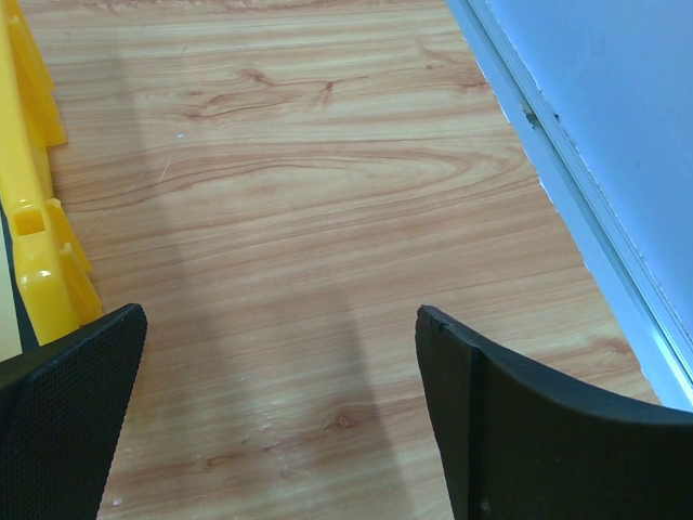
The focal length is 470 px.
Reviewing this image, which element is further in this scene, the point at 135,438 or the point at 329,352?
the point at 329,352

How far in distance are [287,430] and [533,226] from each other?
6.42 inches

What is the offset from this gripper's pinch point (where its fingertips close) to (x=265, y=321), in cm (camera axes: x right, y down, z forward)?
(-1.3, 0.7, 4.9)

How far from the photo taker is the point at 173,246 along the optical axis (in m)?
0.200

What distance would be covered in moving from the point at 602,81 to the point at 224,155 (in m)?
0.259

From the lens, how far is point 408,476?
0.610ft

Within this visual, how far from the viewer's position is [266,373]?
0.188m

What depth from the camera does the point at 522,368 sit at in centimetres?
9.8

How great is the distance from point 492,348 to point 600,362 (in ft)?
0.482

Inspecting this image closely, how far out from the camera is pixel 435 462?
19.1 cm

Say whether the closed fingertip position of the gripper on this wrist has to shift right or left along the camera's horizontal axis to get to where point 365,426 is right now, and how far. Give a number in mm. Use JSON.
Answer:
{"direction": "right", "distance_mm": 29}

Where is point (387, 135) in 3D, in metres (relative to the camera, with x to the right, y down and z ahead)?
(0.021, -0.067, 0.256)

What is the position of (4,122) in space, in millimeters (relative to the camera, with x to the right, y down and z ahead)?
(-97, -39, 121)

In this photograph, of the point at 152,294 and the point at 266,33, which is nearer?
the point at 152,294

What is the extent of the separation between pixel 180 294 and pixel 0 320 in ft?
0.220

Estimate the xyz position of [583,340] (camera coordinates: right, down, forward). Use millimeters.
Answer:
(111, 38, 232)

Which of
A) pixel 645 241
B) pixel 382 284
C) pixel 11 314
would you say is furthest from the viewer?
pixel 645 241

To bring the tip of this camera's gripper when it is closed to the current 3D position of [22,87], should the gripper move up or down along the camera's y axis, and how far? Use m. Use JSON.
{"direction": "up", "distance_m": 0.079}

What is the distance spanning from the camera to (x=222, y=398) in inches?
7.07

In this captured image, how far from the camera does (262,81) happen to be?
0.823ft

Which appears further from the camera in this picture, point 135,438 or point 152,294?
point 152,294

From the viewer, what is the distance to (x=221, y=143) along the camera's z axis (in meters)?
0.228

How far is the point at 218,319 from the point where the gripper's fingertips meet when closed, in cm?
5.5

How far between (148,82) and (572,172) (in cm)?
27.7

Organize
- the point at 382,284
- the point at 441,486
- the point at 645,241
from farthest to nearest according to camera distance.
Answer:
the point at 645,241 → the point at 382,284 → the point at 441,486

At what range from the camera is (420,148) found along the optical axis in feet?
0.844
